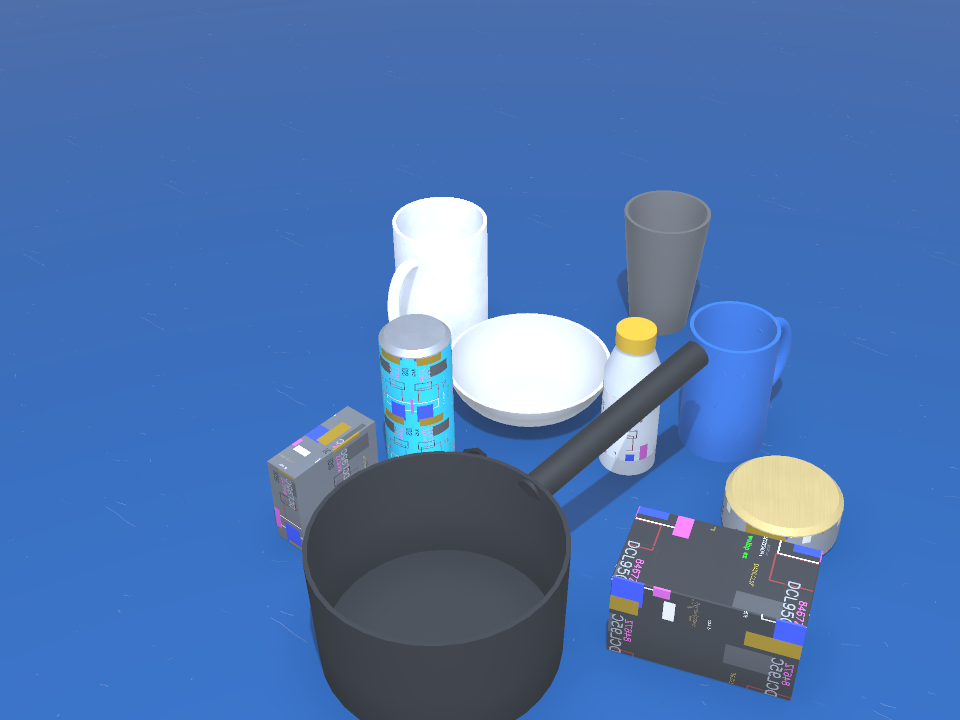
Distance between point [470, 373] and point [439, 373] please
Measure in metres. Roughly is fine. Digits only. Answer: 0.16
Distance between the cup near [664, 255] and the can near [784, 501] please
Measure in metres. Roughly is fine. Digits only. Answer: 0.26
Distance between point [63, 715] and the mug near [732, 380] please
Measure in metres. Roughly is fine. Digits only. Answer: 0.52
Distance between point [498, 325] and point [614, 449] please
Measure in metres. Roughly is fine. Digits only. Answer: 0.18
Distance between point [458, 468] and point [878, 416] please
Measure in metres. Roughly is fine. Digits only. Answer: 0.38
